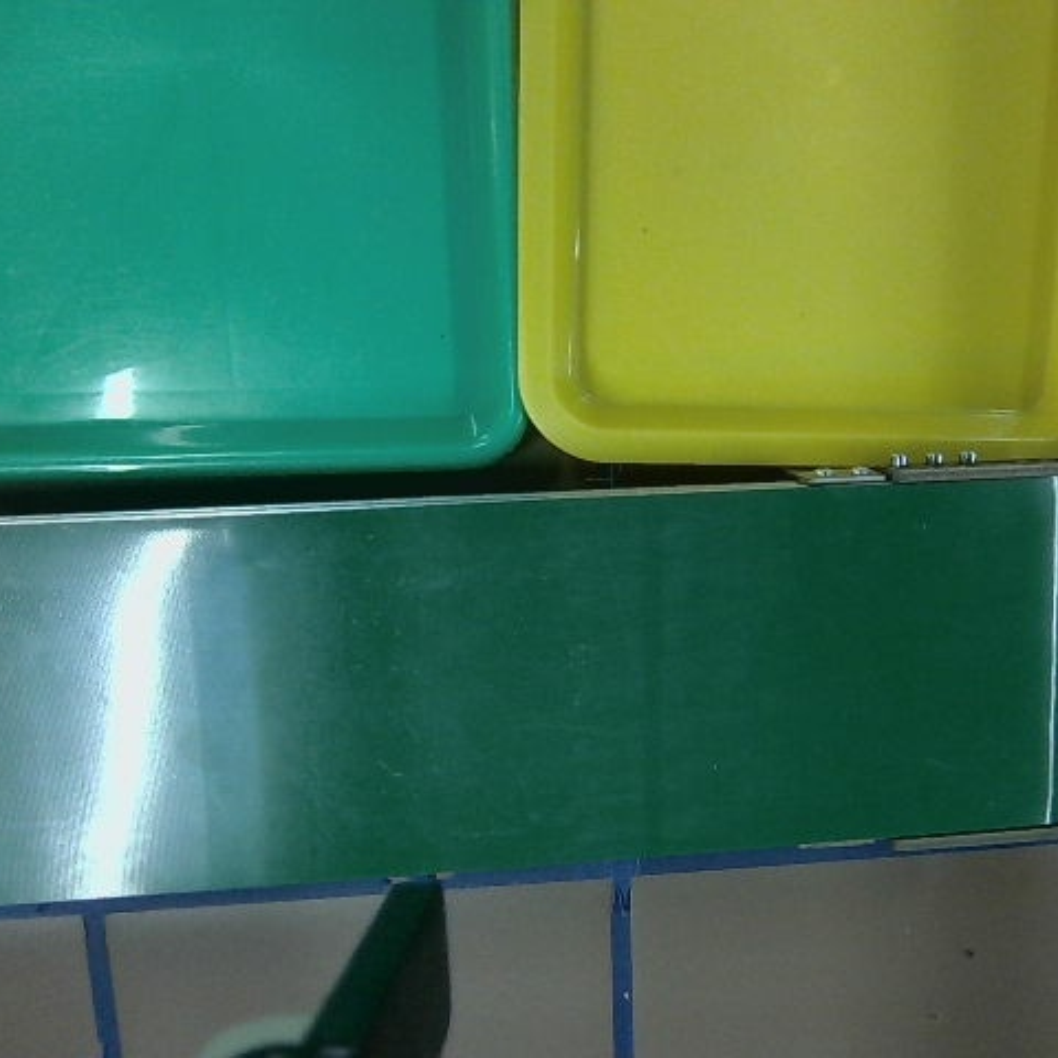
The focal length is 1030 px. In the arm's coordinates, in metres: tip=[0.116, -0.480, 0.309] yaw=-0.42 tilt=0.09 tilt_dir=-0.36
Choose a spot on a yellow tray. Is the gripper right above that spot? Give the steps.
Yellow tray: pixel (834, 230)
Going straight down, the gripper lands at: (648, 612)
Gap right in the picture ≈ 0.089 m
Gap up in the picture ≈ 0.156 m
Picture right, in the arm's axes = (cos(yaw), sin(yaw)) = (cos(-0.42), sin(-0.42)) = (0.913, -0.408)
Picture up, in the arm's axes = (-sin(yaw), cos(yaw)) = (0.408, 0.913)
Move = gap right × picture right + gap up × picture up = 0.089 × (0.913, -0.408) + 0.156 × (0.408, 0.913) = (0.145, 0.106) m
New position = tip + move = (0.116, -0.480) + (0.145, 0.106) = (0.261, -0.374) m
Length of the move = √(0.145² + 0.106²) = 0.180 m
Lined up (within 0.02 m)? 0.180 ≥ 0.02, so no
